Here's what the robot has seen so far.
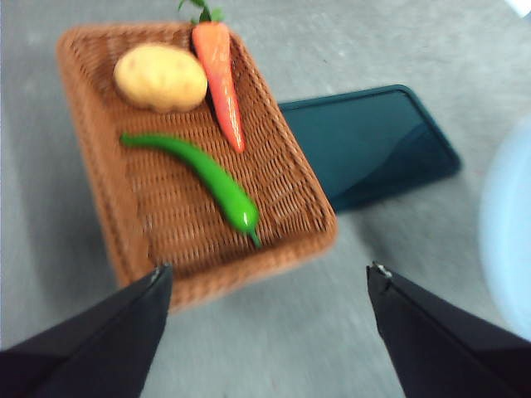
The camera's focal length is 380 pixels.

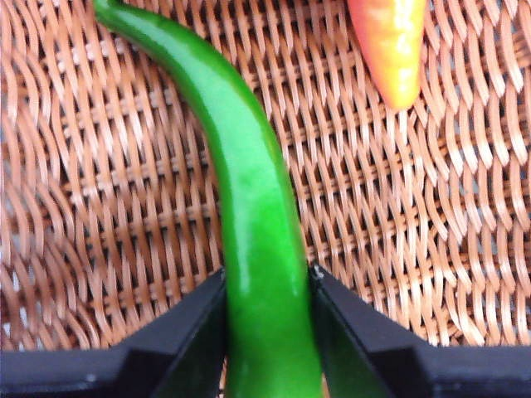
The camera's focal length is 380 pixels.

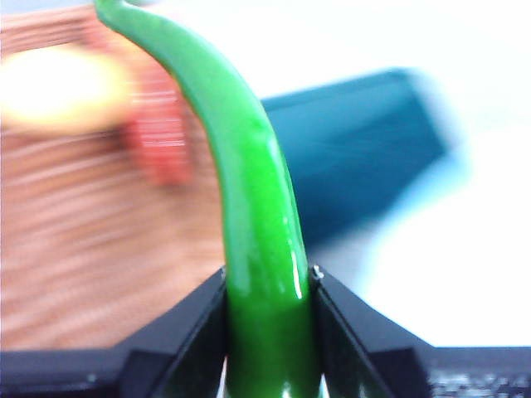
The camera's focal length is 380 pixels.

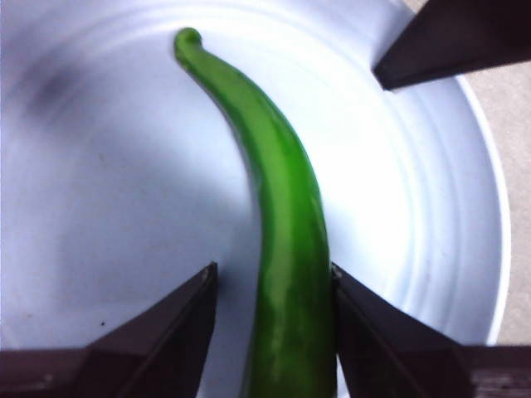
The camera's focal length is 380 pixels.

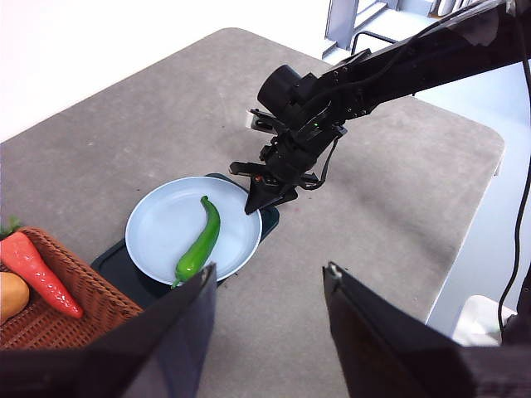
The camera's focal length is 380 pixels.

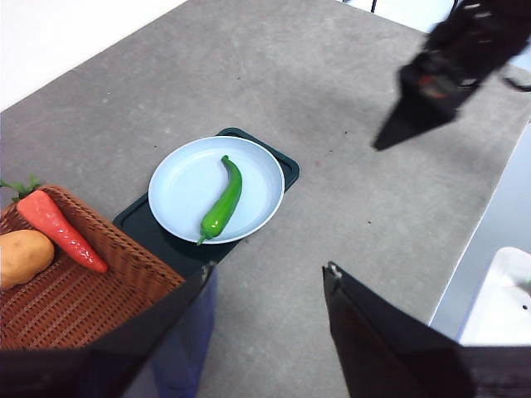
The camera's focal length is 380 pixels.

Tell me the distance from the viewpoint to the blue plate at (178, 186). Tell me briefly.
Somewhere near 59.0 centimeters.
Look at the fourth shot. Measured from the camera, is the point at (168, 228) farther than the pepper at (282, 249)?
Yes
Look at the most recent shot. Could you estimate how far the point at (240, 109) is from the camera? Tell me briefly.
Approximately 69.7 centimeters.
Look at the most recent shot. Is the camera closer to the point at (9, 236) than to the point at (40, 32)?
Yes
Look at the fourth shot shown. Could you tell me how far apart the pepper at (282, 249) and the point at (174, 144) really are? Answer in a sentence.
I get 6.9 centimeters.
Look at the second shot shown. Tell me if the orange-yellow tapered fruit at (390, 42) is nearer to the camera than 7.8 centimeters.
No
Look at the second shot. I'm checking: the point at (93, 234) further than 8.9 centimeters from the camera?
Yes
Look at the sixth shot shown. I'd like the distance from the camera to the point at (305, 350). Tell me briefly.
Depth: 45.0 centimeters.
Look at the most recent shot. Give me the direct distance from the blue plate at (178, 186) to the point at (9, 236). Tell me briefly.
Best guess: 22.6 centimeters.
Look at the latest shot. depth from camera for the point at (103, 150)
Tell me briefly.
Somewhere near 63.8 centimeters.
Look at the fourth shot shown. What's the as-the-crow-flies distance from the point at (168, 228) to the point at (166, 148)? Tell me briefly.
3.3 centimeters
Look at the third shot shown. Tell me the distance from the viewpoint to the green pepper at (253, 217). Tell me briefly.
Estimated at 10.9 centimeters.
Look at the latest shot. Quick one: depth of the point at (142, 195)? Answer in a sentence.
It's 58.0 centimeters away.
